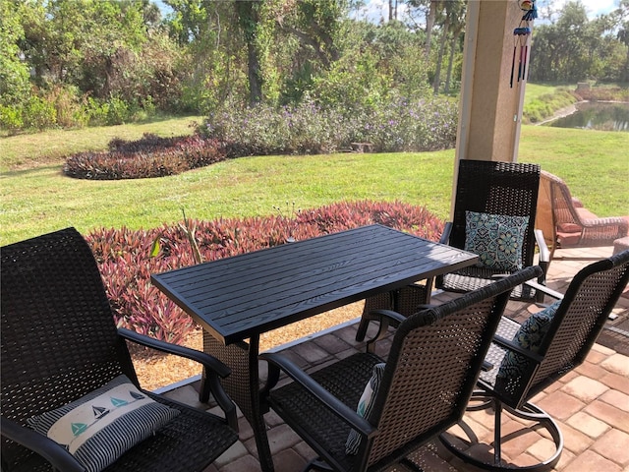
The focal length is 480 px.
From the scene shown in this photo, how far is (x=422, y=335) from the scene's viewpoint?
1.32 meters

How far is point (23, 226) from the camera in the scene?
10.0ft

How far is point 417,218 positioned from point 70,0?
3.33 meters

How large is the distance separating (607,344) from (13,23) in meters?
4.12

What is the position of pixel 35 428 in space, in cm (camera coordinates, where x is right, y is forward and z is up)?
(-93, 160, -64)

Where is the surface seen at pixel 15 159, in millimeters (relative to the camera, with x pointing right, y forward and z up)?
(-1887, 3023, 480)

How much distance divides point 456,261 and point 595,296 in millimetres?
792

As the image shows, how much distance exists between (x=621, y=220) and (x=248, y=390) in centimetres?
330

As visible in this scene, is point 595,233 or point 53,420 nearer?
point 53,420

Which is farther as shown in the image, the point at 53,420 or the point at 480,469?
the point at 480,469

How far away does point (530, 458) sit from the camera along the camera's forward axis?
82.0 inches

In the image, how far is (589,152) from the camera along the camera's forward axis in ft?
13.2

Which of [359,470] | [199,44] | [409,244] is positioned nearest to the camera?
[359,470]

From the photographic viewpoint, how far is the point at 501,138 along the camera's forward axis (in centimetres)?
375

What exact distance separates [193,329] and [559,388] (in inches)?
89.0

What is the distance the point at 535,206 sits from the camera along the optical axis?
3326 mm

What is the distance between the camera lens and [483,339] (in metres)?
1.55

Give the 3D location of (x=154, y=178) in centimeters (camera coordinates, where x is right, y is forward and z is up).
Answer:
(-119, 358, 43)

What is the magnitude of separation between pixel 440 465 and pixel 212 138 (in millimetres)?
2814

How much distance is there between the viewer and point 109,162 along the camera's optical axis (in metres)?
3.38

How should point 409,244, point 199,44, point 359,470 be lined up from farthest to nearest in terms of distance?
point 199,44, point 409,244, point 359,470

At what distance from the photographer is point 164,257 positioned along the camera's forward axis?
3625mm
